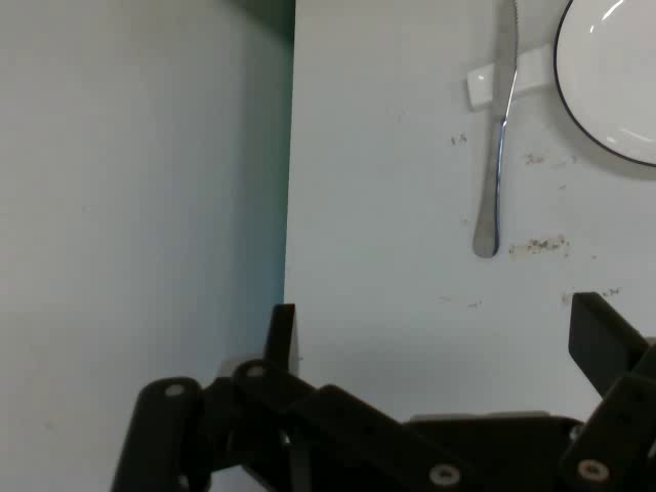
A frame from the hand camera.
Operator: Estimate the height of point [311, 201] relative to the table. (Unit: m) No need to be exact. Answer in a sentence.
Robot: Its height is 0.00 m.
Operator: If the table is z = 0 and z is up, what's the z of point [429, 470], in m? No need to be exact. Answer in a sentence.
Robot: Its height is 0.43 m.
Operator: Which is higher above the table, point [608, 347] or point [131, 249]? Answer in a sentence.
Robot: Point [608, 347] is higher.
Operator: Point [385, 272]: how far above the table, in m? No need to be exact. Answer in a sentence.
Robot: Its height is 0.00 m.
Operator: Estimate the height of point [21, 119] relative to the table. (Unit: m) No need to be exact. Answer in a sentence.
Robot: Its height is 0.19 m.
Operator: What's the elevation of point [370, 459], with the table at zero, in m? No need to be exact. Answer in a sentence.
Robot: Its height is 0.43 m.
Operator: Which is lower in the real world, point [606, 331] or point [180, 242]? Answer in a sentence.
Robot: Point [180, 242] is lower.
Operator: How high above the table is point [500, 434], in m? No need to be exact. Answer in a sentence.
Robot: It's 0.40 m up.
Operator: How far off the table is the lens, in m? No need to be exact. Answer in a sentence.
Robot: It's 0.52 m up.
